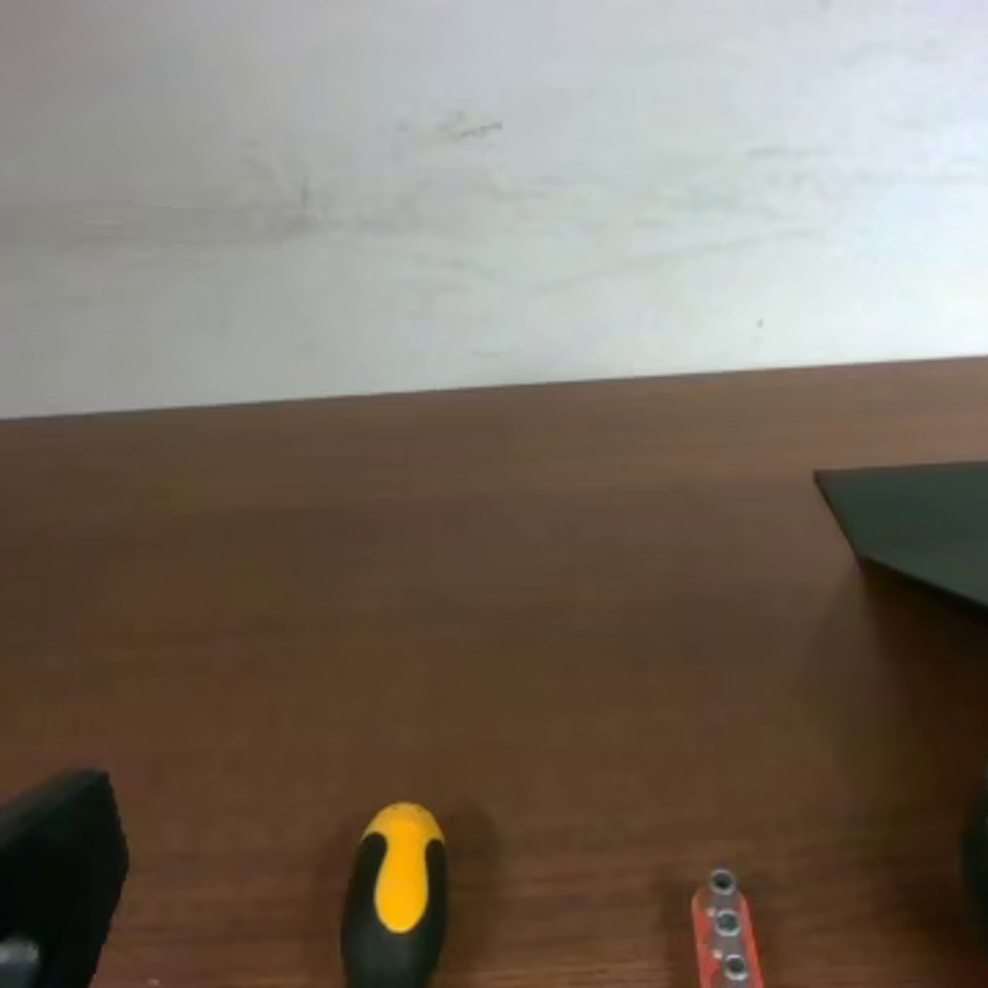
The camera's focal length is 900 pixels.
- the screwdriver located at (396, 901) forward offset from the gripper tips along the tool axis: 4 inches.
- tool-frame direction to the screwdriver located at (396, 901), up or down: Down.
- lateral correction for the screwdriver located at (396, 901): Left.
